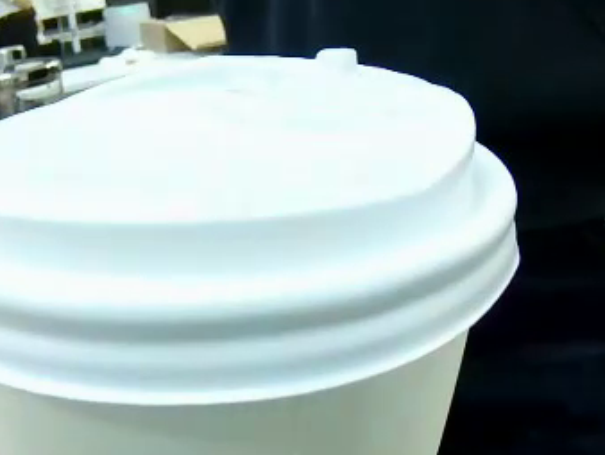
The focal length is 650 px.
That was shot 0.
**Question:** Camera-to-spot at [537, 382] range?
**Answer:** Depth: 12 inches.

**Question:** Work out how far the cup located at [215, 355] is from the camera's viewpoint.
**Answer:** The camera is 2 inches from the cup located at [215, 355].

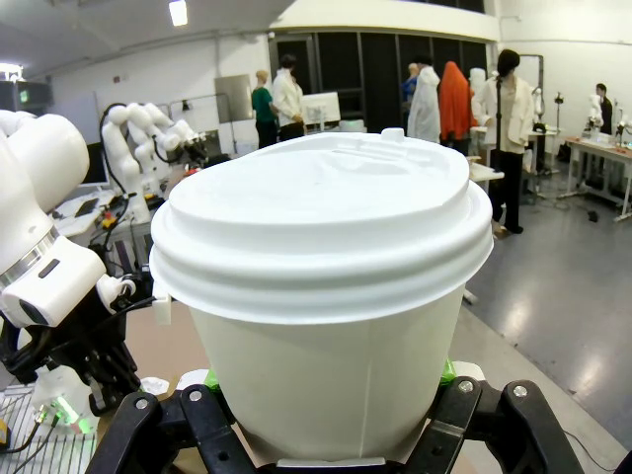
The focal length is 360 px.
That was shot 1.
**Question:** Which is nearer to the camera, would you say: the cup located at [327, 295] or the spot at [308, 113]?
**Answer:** I'd say the cup located at [327, 295].

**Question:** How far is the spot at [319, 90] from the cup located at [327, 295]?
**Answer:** I get 262 inches.

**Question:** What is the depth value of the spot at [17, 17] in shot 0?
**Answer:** Roughly 145 inches from the viewpoint.

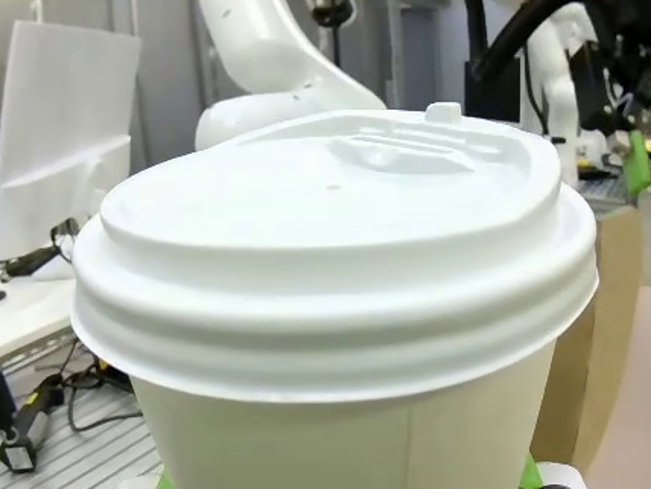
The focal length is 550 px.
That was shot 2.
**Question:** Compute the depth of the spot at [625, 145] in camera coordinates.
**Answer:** Approximately 13 inches.

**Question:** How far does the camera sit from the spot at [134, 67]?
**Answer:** 48 inches.

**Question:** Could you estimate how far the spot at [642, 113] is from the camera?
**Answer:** About 14 inches from the camera.

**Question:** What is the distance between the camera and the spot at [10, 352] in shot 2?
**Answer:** Depth: 28 inches.

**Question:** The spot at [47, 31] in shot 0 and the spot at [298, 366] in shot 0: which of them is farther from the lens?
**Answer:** The spot at [47, 31] in shot 0 is the farther one.

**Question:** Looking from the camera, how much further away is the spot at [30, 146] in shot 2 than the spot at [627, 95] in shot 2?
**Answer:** About 18 inches further away.

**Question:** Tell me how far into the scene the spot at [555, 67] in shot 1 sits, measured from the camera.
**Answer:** The camera is 211 inches from the spot at [555, 67] in shot 1.

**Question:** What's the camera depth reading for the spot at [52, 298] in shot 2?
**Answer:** I'd say 35 inches.

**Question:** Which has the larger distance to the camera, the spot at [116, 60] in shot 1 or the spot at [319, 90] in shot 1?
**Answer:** I think the spot at [319, 90] in shot 1.

